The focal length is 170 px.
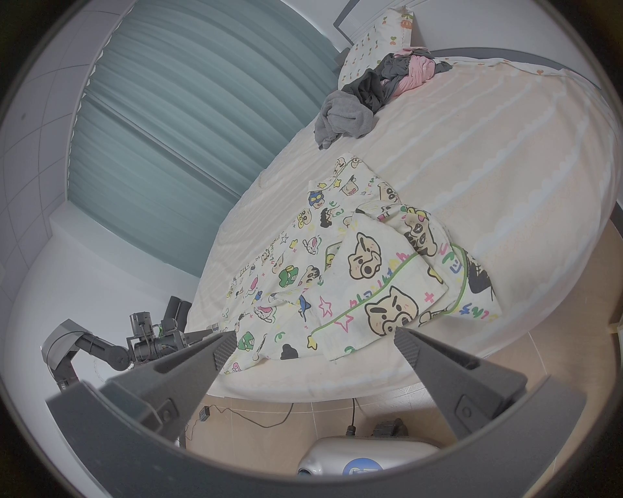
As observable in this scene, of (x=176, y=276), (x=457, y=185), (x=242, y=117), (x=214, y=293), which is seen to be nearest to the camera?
(x=457, y=185)

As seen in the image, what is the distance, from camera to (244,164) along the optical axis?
1.463 metres

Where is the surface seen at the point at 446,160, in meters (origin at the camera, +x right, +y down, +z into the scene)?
(0.199, -0.131, 0.187)

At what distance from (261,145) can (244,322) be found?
1571 mm

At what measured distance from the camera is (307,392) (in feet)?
0.653

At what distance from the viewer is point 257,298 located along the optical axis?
0.359 metres

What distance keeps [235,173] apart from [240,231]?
1046 mm

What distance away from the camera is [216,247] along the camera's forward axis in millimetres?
1169

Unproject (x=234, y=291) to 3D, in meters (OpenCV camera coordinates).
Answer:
(-0.242, 0.134, 0.493)

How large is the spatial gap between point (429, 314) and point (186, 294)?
2.860 m

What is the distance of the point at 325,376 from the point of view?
184 mm

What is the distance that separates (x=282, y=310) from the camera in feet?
0.912

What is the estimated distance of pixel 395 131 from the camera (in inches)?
11.81

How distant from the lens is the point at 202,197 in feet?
5.186

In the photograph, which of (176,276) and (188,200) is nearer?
(188,200)

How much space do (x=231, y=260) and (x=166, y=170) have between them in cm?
154.3

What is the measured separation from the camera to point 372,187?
0.255 m

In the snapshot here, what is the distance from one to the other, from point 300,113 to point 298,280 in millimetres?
1575

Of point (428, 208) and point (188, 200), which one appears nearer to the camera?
point (428, 208)

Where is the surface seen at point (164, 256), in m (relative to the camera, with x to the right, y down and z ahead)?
(-2.135, 0.100, 1.949)

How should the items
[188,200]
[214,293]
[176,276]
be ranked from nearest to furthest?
[214,293] < [188,200] < [176,276]

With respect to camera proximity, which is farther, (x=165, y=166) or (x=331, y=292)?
(x=165, y=166)

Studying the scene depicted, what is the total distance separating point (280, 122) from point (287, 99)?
0.221 m
